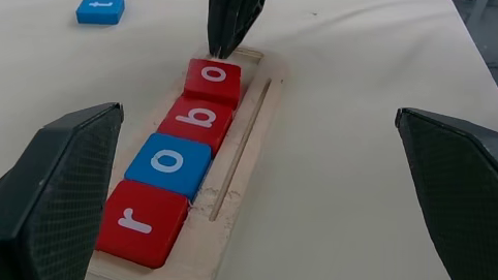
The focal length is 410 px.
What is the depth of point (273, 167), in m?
0.196
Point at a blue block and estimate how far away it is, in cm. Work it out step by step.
Pixel: (170, 163)
Edges: (138, 153), (204, 174)
Size in the image = sqrt((204 - 138)^2 + (174 - 153)^2) = 69 px
True size: about 3.1 cm
Depth = focal length * true size / size in the image = 410 * 3.1 / 69 = 18.4 cm
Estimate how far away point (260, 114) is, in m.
0.216
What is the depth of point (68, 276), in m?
0.069
